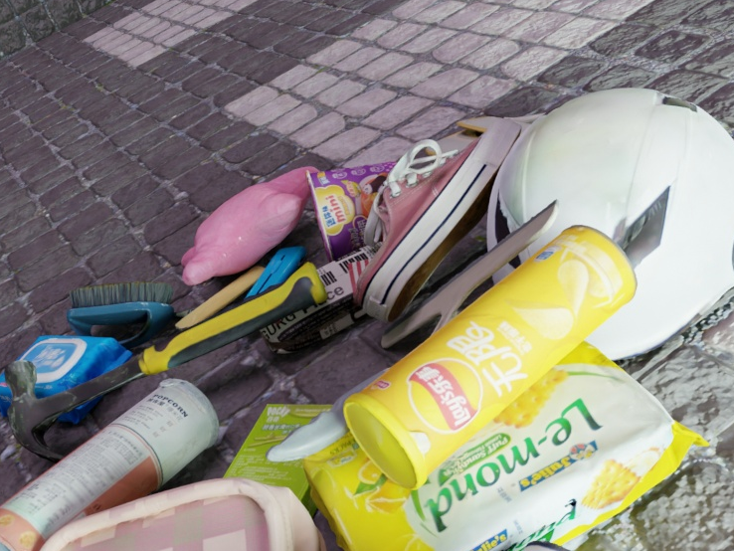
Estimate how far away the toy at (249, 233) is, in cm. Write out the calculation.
Edges: (182, 281), (318, 169)
Real size parallel to the image plane ≈ 20.0 cm
Apparent size = √((318 − 182)² + (281 − 169)²) = 176 px
Focal length ≈ 910 px
Depth = focal length × real size / apparent size = 910 × 20.0 / 176 = 103.4 cm
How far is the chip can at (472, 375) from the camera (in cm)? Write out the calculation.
Edges: (368, 458), (612, 242)
Real size parallel to the image plane ≈ 21.8 cm
Apparent size = √((612 − 368)² + (458 − 242)²) = 326 px
Depth = focal length × real size / apparent size = 910 × 21.8 / 326 = 60.9 cm
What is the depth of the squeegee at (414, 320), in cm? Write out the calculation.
Edges: (554, 202), (301, 459)
Real size parallel to the image plane ≈ 26.5 cm
Apparent size = √((554 − 301)² + (459 − 202)²) = 361 px
Depth = focal length × real size / apparent size = 910 × 26.5 / 361 = 66.8 cm
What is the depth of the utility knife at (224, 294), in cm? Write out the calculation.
Edges: (179, 329), (264, 268)
Real size parallel to the image plane ≈ 11.2 cm
Apparent size = √((264 − 179)² + (329 − 268)²) = 105 px
Depth = focal length × real size / apparent size = 910 × 11.2 / 105 = 97.1 cm
